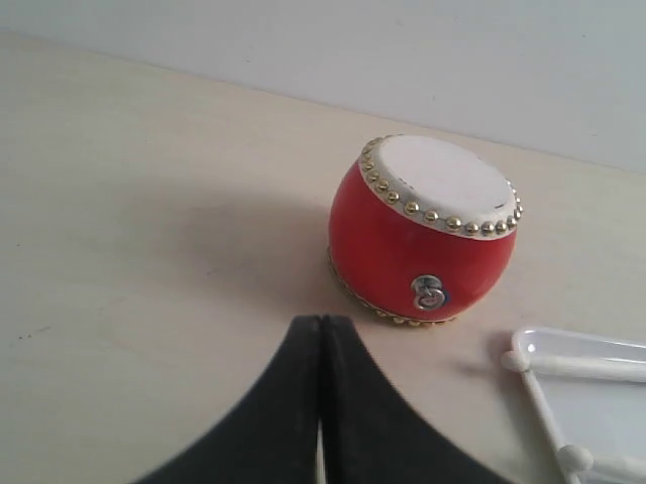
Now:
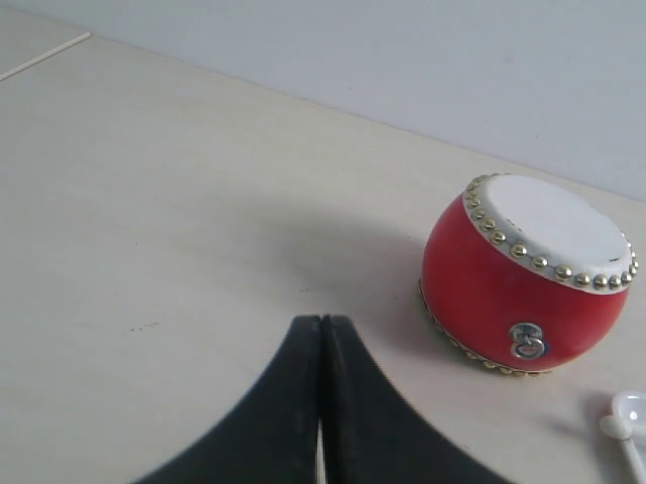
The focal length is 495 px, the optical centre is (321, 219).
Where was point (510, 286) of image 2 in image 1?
[407, 243]
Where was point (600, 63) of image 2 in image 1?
[481, 21]
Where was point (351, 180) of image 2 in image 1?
[254, 156]
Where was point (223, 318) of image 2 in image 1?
[124, 312]
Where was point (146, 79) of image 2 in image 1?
[17, 65]
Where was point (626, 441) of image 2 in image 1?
[526, 372]
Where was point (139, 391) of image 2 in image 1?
[34, 401]
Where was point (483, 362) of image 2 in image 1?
[393, 318]
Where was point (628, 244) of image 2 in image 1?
[513, 190]
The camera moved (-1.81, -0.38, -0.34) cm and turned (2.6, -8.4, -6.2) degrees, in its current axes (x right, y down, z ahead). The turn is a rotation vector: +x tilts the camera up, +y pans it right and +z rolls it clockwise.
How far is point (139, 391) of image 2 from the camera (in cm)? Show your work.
Match in image 1: (34, 401)
Lens distortion: small
Corrected for the turn = (34, 401) rotated by (-2.6, 8.4, 6.2) degrees = (103, 386)
Parallax in x = 103 - 139 = -36 px
Pixels from centre = 103 - 321 = -218 px
Depth = (focal length · move right - pixels from centre · move ahead) / parallax = (495 · (-1.81) - (-218) · (-0.34)) / (-36) = (-895.95 - 74.12) / (-36) = -970.07 / (-36) = 26.9 cm
